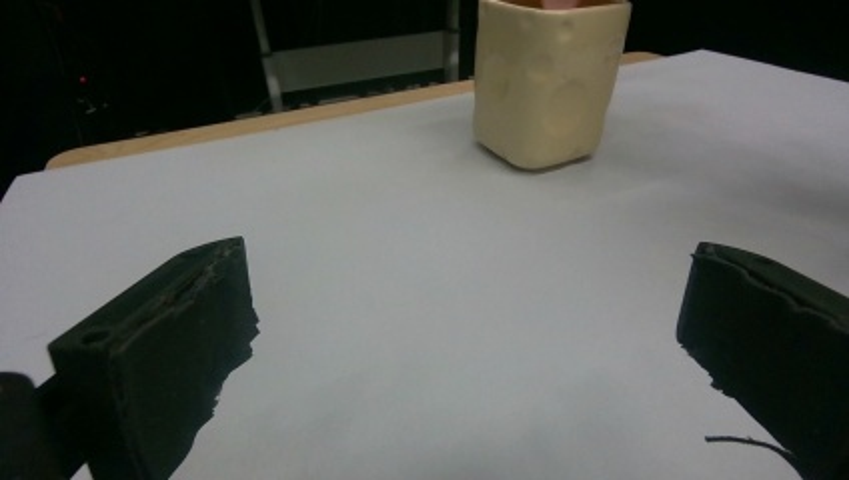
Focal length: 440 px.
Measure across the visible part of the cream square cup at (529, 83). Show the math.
True size ~ 10.0 cm
Opposite edges: (474, 82), (614, 86)
Size in the image = sqrt((614 - 474)**2 + (86 - 82)**2) = 140 px
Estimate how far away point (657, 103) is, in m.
0.45
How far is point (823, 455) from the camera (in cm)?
6.4
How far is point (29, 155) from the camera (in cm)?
117.8
